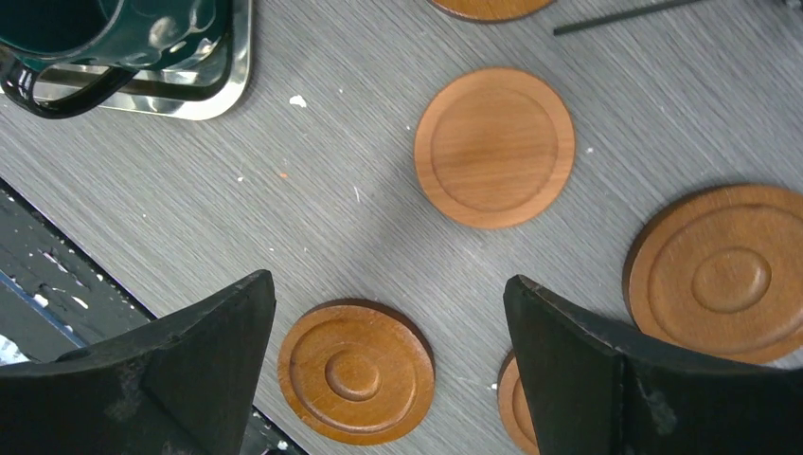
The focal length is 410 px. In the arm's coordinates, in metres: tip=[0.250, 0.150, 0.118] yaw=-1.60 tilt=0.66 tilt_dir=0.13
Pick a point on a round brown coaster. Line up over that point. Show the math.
Round brown coaster: pixel (494, 135)
Spot straight below the gripper: (412, 223)
Error right in the picture ≈ 0.046 m
Error up in the picture ≈ 0.054 m
Picture right, in the arm's axes = (cos(yaw), sin(yaw)) = (cos(-1.60), sin(-1.60)) = (-0.029, -1.000)
Picture up, in the arm's axes = (-sin(yaw), cos(yaw)) = (1.000, -0.029)
Move = error right · picture right + error up · picture up = 0.046 · (-0.029, -1.000) + 0.054 · (1.000, -0.029) = (0.053, -0.048) m
New position = tip + move = (0.250, 0.150) + (0.053, -0.048) = (0.303, 0.102) m
Length of the move = √(0.053² + (-0.048)²) = 0.072 m
Lined up before moving (within 0.02 m)? 0.072 ≥ 0.02, so no
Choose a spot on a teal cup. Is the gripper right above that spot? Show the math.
Teal cup: pixel (129, 35)
Spot straight below the gripper: (412, 223)
Error right in the picture ≈ -0.117 m
Error up in the picture ≈ 0.095 m
Picture right, in the arm's axes = (cos(yaw), sin(yaw)) = (cos(-1.60), sin(-1.60)) = (-0.029, -1.000)
Picture up, in the arm's axes = (-sin(yaw), cos(yaw)) = (1.000, -0.029)
Move = error right · picture right + error up · picture up = -0.117 · (-0.029, -1.000) + 0.095 · (1.000, -0.029) = (0.098, 0.114) m
New position = tip + move = (0.250, 0.150) + (0.098, 0.114) = (0.348, 0.264) m
Length of the move = √(0.098² + 0.114²) = 0.150 m
Lined up (within 0.02 m)? 0.150 ≥ 0.02, so no
